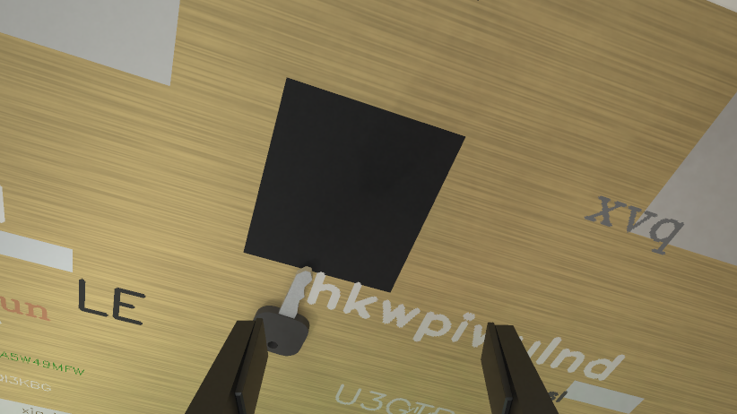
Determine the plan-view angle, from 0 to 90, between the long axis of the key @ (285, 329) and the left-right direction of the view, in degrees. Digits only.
67

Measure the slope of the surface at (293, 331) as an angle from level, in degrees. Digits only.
0

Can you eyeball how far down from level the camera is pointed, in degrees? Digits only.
56

